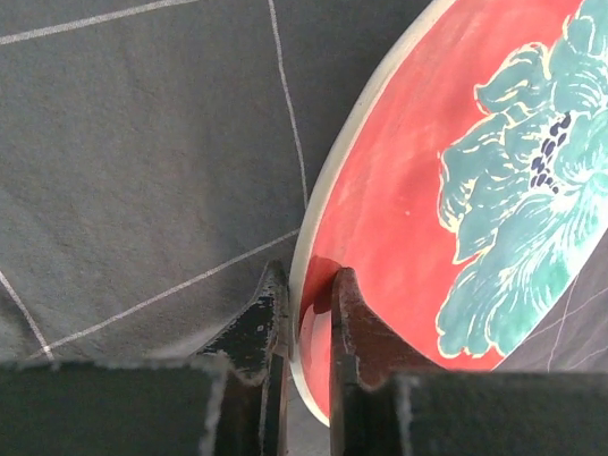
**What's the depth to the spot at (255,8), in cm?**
The estimated depth of the spot at (255,8) from the camera is 12.5 centimetres.

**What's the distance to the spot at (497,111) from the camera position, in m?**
In this image, the depth of the spot at (497,111) is roughly 0.156 metres.

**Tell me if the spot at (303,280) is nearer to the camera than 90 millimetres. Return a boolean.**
false

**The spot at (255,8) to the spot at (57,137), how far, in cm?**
A string stretched from the spot at (255,8) to the spot at (57,137) would measure 6.5 centimetres.

